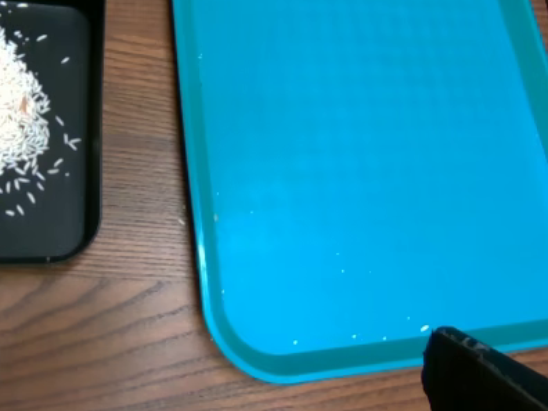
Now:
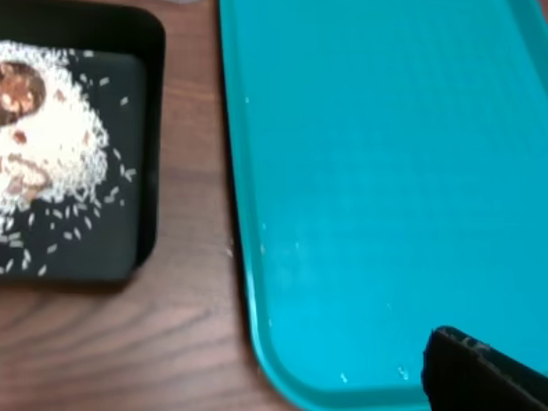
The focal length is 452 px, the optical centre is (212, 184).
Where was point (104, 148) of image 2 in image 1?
[45, 115]
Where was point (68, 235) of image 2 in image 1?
[10, 212]
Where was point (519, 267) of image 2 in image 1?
[470, 225]
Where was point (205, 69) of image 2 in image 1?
[154, 21]
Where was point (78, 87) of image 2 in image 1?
[12, 46]
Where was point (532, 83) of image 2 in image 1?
[498, 31]
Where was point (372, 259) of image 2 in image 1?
[327, 223]
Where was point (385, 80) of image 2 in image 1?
[347, 31]
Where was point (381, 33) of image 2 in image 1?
out of view
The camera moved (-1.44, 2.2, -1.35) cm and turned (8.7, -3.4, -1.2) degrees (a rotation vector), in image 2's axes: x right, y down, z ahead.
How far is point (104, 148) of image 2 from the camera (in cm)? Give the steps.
In image 1: (45, 115)
Lens distortion: small
Without the rotation = (45, 115) rotated by (-8.7, 3.4, 1.2) degrees = (77, 182)
Parallax in y = 182 - 148 = 34 px
Pixels from centre = 182 - 184 = -2 px
Depth = (focal length * move down - pixels from centre * move ahead) / parallax = (452 * 2.2 - (-2) * (-1.35)) / 34 = (994.4 - 2.7) / 34 = 991.7 / 34 = 29.2 cm
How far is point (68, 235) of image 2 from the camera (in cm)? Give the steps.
In image 1: (10, 212)
Lens distortion: small
Without the rotation = (10, 212) rotated by (-8.7, 3.4, 1.2) degrees = (36, 277)
Parallax in y = 277 - 235 = 42 px
Pixels from centre = 277 - 184 = 93 px
Depth = (focal length * move down - pixels from centre * move ahead) / parallax = (452 * 2.2 - 93 * (-1.35)) / 42 = (994.4 - (-125.55)) / 42 = 1119.95 / 42 = 26.7 cm
